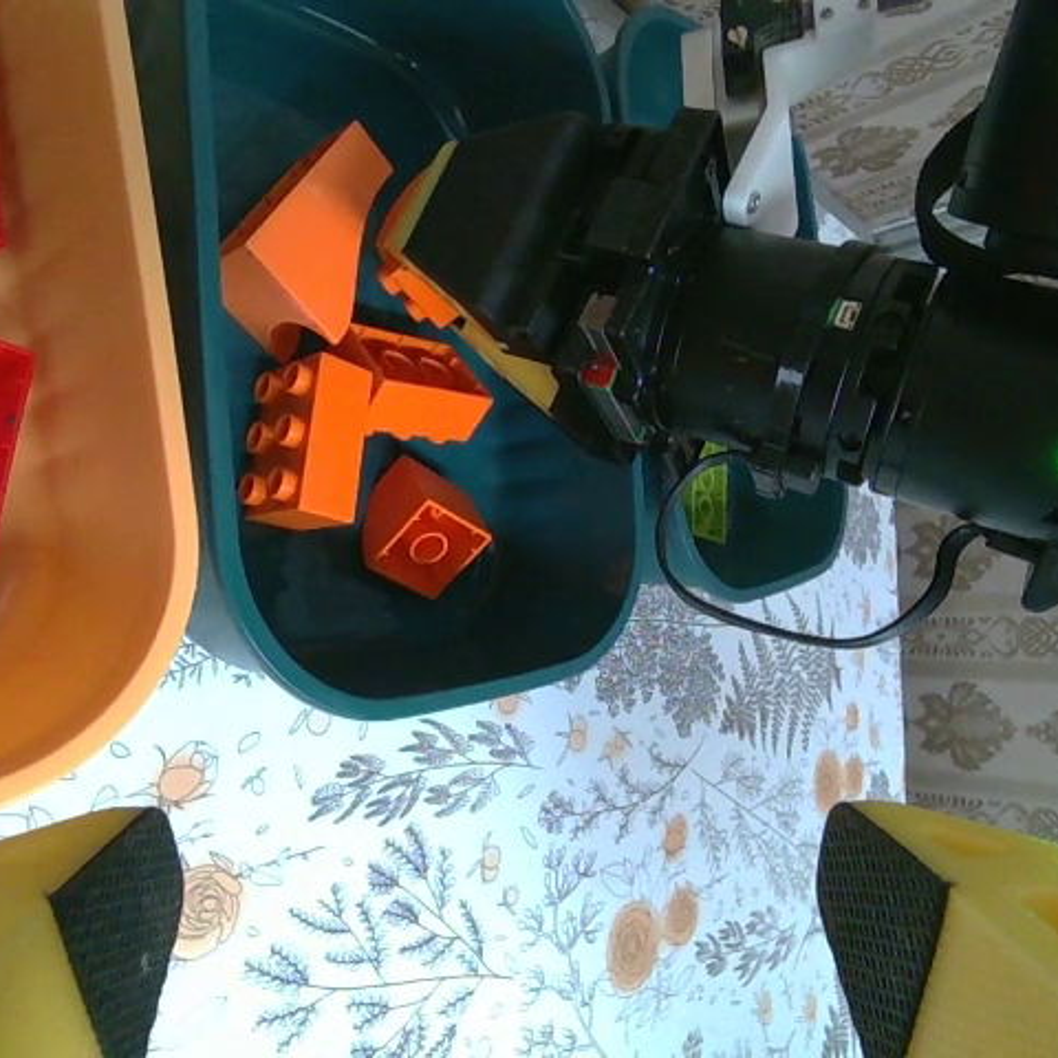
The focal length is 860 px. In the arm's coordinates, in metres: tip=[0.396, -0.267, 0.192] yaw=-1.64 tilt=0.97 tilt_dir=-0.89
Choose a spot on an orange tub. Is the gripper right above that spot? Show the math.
Orange tub: at (58, 686)
Where the gripper would land: (99, 767)
Error right in the image ~ -0.003 m
Error up in the image ~ 0.016 m
Image right, in the arm's axes = (cos(yaw), sin(yaw)) = (cos(-1.64), sin(-1.64)) = (-0.069, -0.998)
Image up, in the arm's axes = (-sin(yaw), cos(yaw)) = (0.998, -0.069)
Move = error right * image right + error up * image up = -0.003 * (-0.069, -0.998) + 0.016 * (0.998, -0.069) = (0.016, 0.002) m
New position = tip + move = (0.396, -0.267) + (0.016, 0.002) = (0.412, -0.265) m
Distance to move = sqrt(0.016**2 + 0.002**2) = 0.016 m
Lined up (within 0.02 m)? 0.016 < 0.02, so yes
